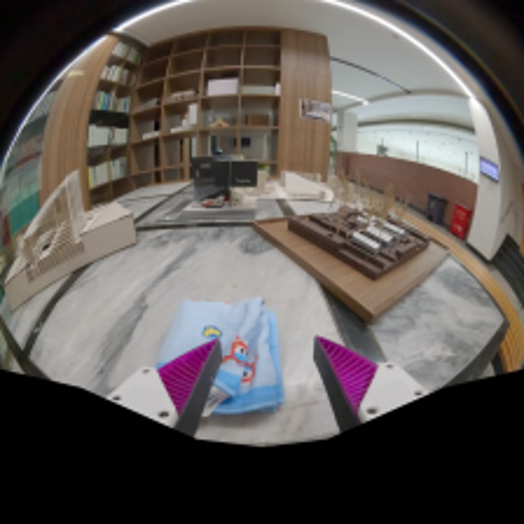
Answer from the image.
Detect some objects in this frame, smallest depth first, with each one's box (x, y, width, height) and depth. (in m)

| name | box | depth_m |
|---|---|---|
| blue folded towel | [157, 297, 126, 117] | 0.208 |
| brown wooden tray | [253, 218, 194, 105] | 0.310 |
| dark brown architectural model | [288, 206, 142, 75] | 0.396 |
| black computer monitor | [229, 161, 28, 26] | 0.673 |
| white architectural model | [246, 171, 89, 30] | 1.117 |

